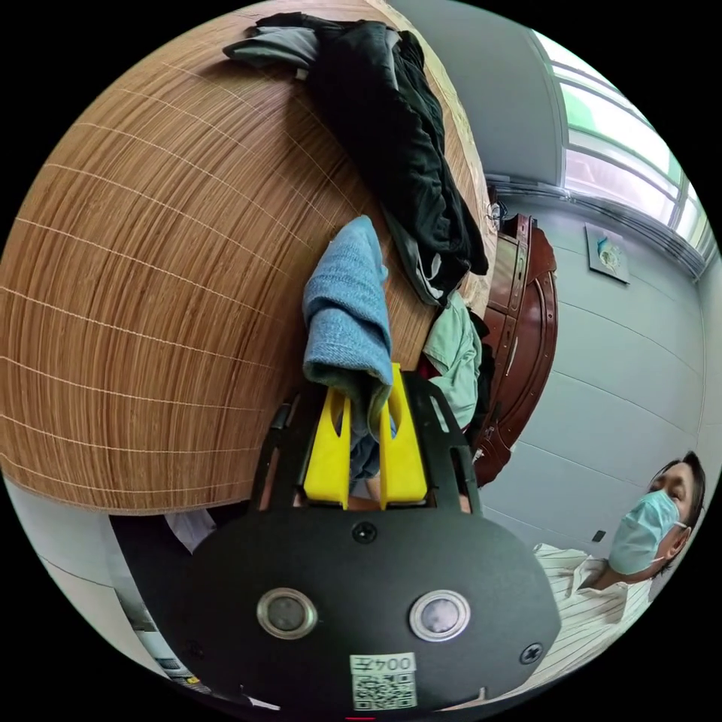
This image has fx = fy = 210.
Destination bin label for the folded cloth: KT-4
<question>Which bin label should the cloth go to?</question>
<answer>KT-4</answer>
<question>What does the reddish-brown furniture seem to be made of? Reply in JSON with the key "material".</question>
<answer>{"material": "wood"}</answer>
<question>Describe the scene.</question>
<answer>A black gripper with yellow fingers holds a piece of folded blue fabric over a brown slatted mat. Dark and pale green clothes lie nearby, with reddish-brown carved wooden furniture beyond them. A person wearing a face mask is at the lower right, and there is a bright window at the upper right.</answer>
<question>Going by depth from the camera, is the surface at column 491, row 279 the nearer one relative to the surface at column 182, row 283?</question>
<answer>No</answer>
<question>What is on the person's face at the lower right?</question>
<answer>A face mask</answer>
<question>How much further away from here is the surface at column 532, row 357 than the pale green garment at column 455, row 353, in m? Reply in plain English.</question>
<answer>My estimate is 0.63 metres.</answer>
